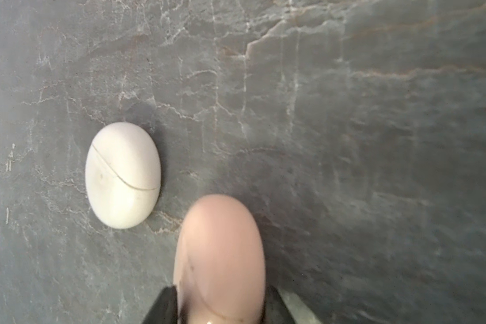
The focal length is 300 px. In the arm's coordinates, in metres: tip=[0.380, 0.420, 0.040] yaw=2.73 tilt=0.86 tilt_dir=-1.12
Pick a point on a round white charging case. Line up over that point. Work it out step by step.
Round white charging case: pixel (123, 159)
Where the gripper would land: (214, 303)
Error right in the picture ~ -0.060 m
Error up in the picture ~ 0.042 m
Picture right, in the arm's axes = (cos(yaw), sin(yaw)) = (cos(2.73), sin(2.73)) = (-0.916, 0.400)
Picture up, in the arm's axes = (-sin(yaw), cos(yaw)) = (-0.400, -0.916)
Move = error right * picture right + error up * picture up = -0.060 * (-0.916, 0.400) + 0.042 * (-0.400, -0.916) = (0.038, -0.062) m
New position = tip + move = (0.380, 0.420) + (0.038, -0.062) = (0.418, 0.358) m
Length of the move = sqrt(0.038**2 + (-0.062)**2) = 0.073 m
Lined up to begin with (within 0.02 m)? 0.073 >= 0.02, so no
